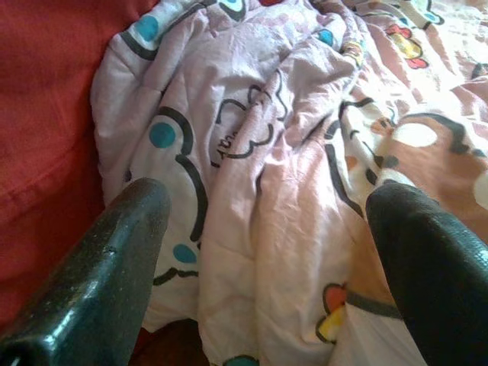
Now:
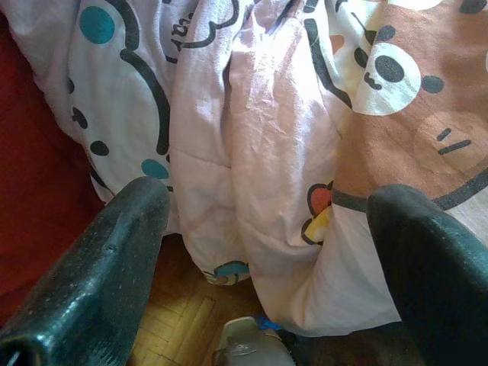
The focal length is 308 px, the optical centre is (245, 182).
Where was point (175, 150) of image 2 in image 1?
[207, 238]
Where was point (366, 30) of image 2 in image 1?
[375, 155]
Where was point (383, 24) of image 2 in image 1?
[388, 153]
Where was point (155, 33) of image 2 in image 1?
[205, 144]
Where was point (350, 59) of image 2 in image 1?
[362, 176]
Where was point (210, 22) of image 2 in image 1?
[250, 140]
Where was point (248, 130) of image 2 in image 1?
[273, 229]
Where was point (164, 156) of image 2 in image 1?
[195, 243]
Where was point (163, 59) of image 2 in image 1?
[208, 164]
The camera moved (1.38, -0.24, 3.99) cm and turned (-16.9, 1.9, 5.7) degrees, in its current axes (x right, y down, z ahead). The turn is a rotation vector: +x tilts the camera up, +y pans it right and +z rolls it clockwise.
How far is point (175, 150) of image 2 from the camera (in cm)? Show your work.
Same point in image 1: (207, 238)
Lens distortion: small
Corrected for the turn = (207, 238) rotated by (16.9, -1.9, -5.7) degrees = (198, 151)
Disparity in x = 198 − 175 = 23 px
Pixels from centre = 198 − 245 = -47 px
Depth = (focal length × move right − pixels from centre × move ahead) ÷ disparity = (308 × 1.38 − (-47) × 3.99) ÷ 23 = (425.04 − (-187.53)) ÷ 23 = 612.57 ÷ 23 = 26.6 cm
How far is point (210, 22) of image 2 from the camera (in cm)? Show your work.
Same point in image 1: (250, 140)
Lens distortion: small
Corrected for the turn = (250, 140) rotated by (16.9, -1.9, -5.7) degrees = (230, 41)
Disparity in x = 230 − 210 = 20 px
Pixels from centre = 230 − 245 = -15 px
Depth = (focal length × move right − pixels from centre × move ahead) ÷ disparity = (308 × 1.38 − (-15) × 3.99) ÷ 20 = (425.04 − (-59.85)) ÷ 20 = 484.89 ÷ 20 = 24.2 cm
